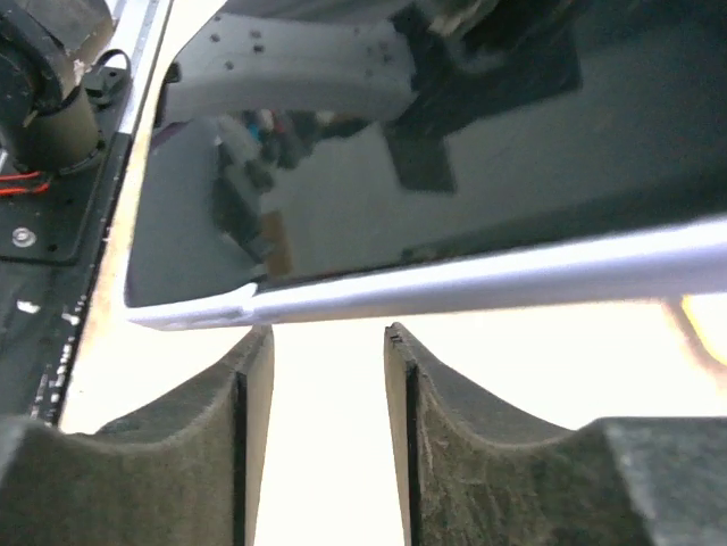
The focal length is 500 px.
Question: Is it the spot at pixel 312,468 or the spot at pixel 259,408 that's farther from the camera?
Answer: The spot at pixel 312,468

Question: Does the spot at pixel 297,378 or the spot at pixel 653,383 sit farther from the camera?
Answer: The spot at pixel 653,383

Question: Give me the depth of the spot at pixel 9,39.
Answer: Around 0.252 m

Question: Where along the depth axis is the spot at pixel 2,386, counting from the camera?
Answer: Around 0.281 m

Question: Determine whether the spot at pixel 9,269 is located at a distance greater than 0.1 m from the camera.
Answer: Yes

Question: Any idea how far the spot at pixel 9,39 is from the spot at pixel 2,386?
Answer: Around 0.197 m

